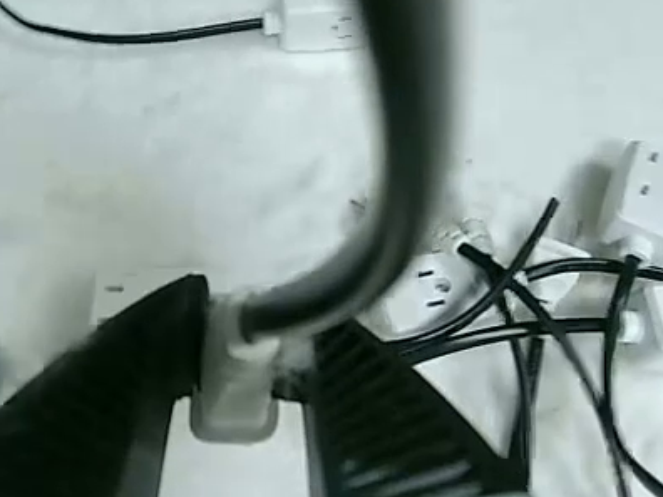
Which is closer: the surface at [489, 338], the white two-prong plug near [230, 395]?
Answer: The white two-prong plug near [230, 395].
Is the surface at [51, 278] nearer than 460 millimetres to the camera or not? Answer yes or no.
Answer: Yes.
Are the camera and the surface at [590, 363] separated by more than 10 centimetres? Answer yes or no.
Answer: Yes.
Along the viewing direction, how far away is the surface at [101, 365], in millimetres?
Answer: 108 millimetres.
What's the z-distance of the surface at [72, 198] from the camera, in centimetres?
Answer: 30.0 centimetres.
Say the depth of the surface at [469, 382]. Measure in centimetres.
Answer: 28.4 centimetres.
